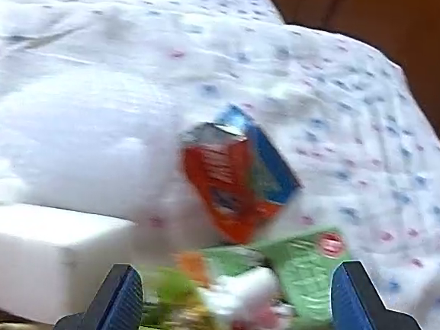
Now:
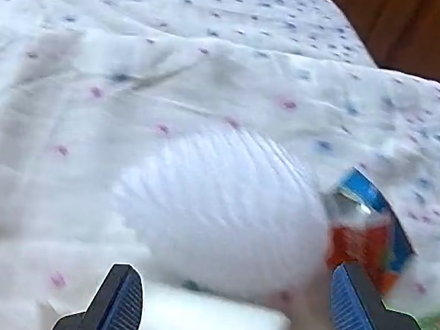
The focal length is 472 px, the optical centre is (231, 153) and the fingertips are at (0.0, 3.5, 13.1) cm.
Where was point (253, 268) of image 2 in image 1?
[107, 185]
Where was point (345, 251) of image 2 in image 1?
[207, 172]
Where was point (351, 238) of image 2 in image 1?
[211, 158]
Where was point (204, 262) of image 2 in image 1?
[68, 184]
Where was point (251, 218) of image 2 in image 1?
[114, 144]
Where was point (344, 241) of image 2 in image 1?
[204, 161]
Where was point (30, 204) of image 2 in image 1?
out of view
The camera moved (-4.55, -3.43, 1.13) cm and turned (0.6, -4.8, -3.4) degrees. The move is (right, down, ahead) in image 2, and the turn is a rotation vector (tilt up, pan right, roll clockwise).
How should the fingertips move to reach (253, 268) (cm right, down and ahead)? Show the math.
In image 1: (107, 185)
Lens distortion: small
Corrected for the turn = (107, 185) rotated by (-0.6, 4.8, 3.4) degrees = (147, 183)
Parallax in x = 147 − 253 = -106 px
Pixels from centre = 147 − 231 = -84 px
Depth = (focal length × move right − pixels from centre × move ahead) ÷ parallax = (472 × (-4.55) − (-84) × 1.13) ÷ (-106) = (-2147.6 − (-94.92)) ÷ (-106) = -2052.68 ÷ (-106) = 19.4 cm
Right of the camera = (x − centre x) × depth ÷ focal length = (253 − 231) × 19.4 ÷ 472 = 0.9 cm
Down from the camera = (y − centre y) × depth ÷ focal length = (268 − 153) × 19.4 ÷ 472 = 4.7 cm
From the fingertips = (right, down, depth) − fingertips = (0.9, 4.7, 19.4) − (0.0, 3.5, 13.1) = (0.9, 1.2, 6.3) cm
If I closed now, would that point be between the fingertips? no
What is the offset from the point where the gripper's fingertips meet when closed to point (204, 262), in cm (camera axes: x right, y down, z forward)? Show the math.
In image 1: (68, 184)
Lens distortion: too large to triangulate
Estimated depth ≈ 18.9 cm
Right of the camera = (x − centre x) × depth ÷ focal length = (204 − 231) × 18.9 ÷ 472 = -1.1 cm
Down from the camera = (y − centre y) × depth ÷ focal length = (262 − 153) × 18.9 ÷ 472 = 4.4 cm
From the fingertips = (right, down, depth) − fingertips = (-1.1, 4.4, 18.9) − (0.0, 3.5, 13.1) = (-1.1, 0.9, 5.8) cm
If I closed now, would that point be between the fingertips? no
